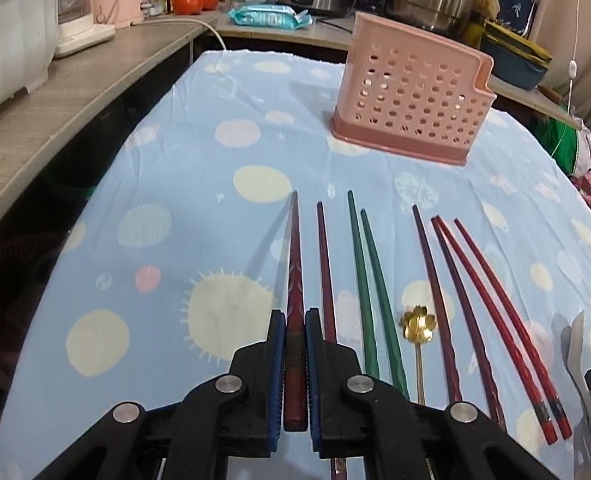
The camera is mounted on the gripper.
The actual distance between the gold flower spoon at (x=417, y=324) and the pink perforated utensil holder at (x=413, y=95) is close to 25 centimeters.
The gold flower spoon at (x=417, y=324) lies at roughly 22 centimeters from the camera.
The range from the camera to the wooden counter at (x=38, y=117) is 27 centimeters.
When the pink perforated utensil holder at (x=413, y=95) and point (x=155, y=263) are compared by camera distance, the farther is the pink perforated utensil holder at (x=413, y=95).
